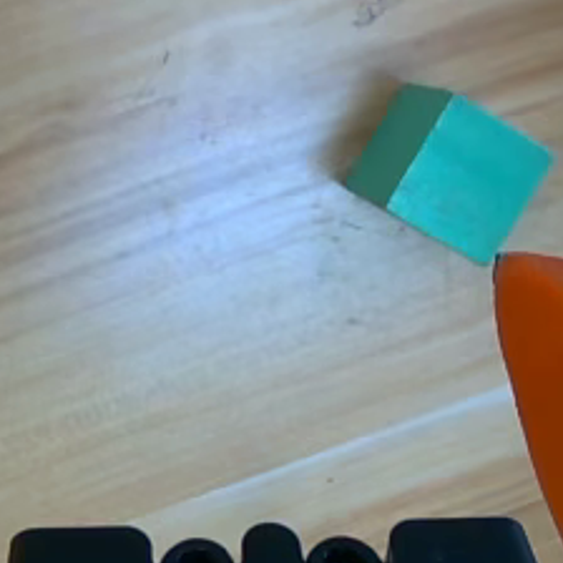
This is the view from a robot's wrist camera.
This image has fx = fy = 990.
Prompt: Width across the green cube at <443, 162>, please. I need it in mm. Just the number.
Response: 51

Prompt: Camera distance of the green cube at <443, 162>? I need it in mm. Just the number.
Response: 295

